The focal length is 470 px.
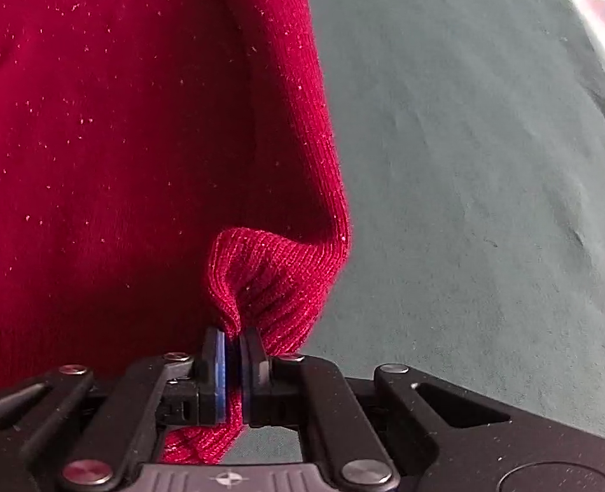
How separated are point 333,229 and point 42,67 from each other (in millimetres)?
219

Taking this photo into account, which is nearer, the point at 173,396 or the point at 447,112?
the point at 173,396

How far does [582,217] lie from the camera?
0.657 feet

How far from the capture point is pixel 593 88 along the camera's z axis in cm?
23.9

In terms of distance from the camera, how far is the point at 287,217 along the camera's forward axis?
0.178 m

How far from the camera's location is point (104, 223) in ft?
0.649

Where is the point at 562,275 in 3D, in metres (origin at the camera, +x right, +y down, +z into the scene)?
(0.117, 0.014, 0.188)

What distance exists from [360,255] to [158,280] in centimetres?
8.4

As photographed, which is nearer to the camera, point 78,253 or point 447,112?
point 78,253

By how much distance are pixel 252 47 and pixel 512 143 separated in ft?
0.466

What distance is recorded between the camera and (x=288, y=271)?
14.4 centimetres

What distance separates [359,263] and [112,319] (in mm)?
103

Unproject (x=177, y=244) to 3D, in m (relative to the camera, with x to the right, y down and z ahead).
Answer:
(-0.052, 0.000, 0.192)

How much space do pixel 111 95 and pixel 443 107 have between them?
178mm

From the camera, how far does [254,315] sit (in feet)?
0.464

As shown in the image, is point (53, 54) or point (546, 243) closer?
point (546, 243)

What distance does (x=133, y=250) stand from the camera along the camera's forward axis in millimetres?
191

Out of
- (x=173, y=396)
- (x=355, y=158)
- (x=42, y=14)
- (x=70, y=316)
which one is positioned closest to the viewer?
(x=173, y=396)

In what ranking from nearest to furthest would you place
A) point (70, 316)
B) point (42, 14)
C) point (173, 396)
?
point (173, 396) → point (70, 316) → point (42, 14)

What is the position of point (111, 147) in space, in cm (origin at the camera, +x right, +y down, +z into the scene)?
(-9.4, -4.9, 21.8)

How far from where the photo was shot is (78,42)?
0.851 ft

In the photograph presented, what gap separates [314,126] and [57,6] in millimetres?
240

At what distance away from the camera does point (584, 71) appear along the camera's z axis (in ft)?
0.806
